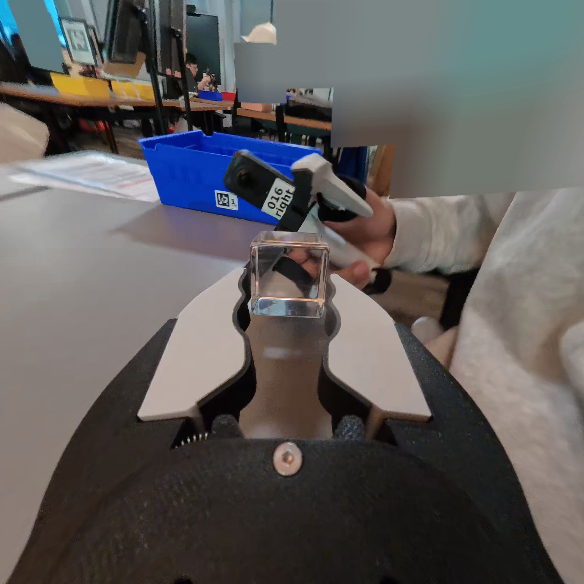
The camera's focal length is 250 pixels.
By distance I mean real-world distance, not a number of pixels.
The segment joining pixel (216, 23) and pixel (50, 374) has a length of 254.7 inches.
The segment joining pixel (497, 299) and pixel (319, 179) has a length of 8.1 inches.
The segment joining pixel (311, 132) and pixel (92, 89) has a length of 66.4 inches.
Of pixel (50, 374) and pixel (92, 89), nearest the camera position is pixel (50, 374).
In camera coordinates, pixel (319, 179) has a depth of 5.9 inches.
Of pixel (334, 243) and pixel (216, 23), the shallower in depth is pixel (334, 243).
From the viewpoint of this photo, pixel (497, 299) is 9.0 inches away.
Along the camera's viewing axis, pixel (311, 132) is 59.6 inches out.
